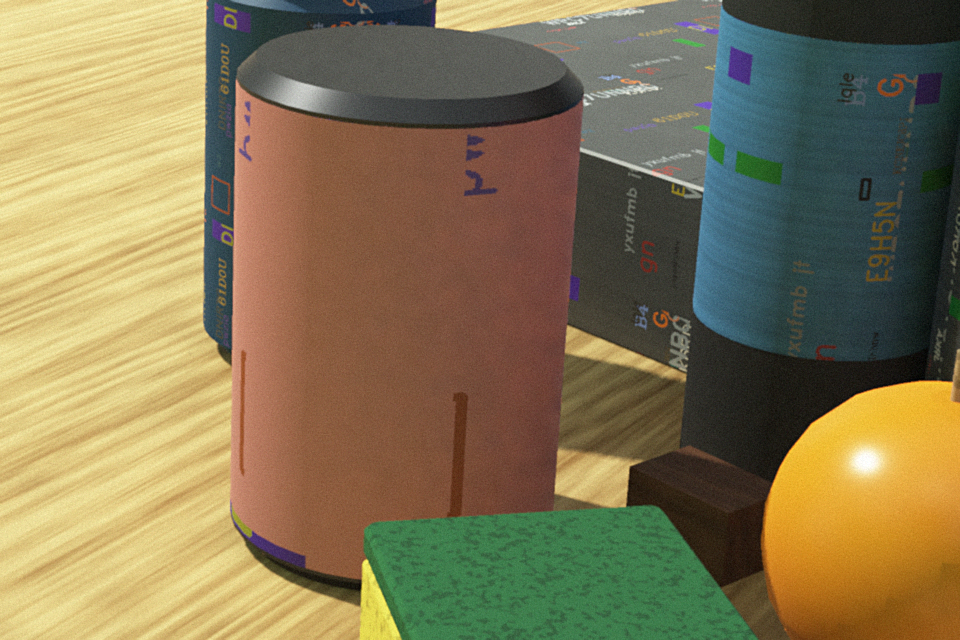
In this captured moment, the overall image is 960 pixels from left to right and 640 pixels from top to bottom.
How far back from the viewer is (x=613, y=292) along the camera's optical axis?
598mm

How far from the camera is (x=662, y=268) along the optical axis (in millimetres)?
582

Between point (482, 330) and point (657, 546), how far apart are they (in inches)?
2.60

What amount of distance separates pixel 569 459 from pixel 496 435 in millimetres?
84

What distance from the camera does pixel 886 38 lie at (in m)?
0.46

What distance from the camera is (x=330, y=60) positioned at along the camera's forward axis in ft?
1.45

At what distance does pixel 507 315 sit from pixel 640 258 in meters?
0.16

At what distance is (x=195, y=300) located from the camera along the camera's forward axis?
618mm

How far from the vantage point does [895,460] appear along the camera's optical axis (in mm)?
392

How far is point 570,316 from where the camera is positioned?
24.14 inches

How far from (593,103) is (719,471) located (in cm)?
19.6

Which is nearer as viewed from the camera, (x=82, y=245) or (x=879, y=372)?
(x=879, y=372)

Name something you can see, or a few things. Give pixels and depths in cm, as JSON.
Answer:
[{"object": "can", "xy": [397, 284], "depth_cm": 42.4}]

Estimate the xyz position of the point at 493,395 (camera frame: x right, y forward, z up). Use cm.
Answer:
(0.3, 44.0, -1.6)

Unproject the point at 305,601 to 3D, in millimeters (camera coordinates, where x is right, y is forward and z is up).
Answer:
(-37, 448, -60)

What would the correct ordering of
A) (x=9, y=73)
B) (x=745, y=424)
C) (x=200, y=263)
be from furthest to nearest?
(x=9, y=73) → (x=200, y=263) → (x=745, y=424)

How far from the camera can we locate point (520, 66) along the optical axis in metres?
0.45

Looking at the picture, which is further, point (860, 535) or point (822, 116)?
point (822, 116)
